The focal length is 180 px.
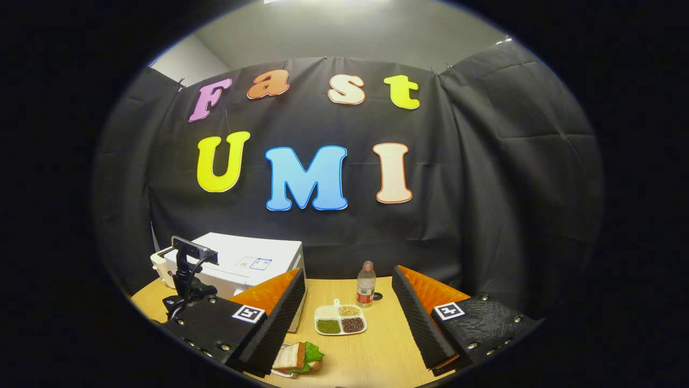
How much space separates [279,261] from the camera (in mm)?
401

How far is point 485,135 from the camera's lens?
52.7 centimetres

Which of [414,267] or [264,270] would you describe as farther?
[414,267]

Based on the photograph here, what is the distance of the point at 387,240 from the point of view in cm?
74.1

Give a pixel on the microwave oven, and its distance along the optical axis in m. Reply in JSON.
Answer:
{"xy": [253, 261], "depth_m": 0.378}

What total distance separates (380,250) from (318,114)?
749 millimetres

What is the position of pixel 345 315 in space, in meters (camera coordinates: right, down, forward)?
(0.000, 0.413, 0.414)

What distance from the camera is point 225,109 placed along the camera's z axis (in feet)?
2.00

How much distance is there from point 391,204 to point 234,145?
77.3 cm

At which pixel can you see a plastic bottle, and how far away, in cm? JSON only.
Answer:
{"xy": [366, 284], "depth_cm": 46.7}

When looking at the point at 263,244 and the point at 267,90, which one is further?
the point at 267,90

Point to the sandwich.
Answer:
(296, 357)

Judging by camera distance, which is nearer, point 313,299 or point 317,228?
point 313,299

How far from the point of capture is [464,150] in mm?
652

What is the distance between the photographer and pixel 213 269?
296 millimetres

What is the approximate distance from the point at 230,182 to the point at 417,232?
898 mm

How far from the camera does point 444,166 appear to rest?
72.2 centimetres

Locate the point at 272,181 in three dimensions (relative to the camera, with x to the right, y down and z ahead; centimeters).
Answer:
(-31.0, -7.6, 68.0)

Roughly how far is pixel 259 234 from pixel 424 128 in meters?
0.97

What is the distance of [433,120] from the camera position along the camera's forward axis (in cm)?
73.7
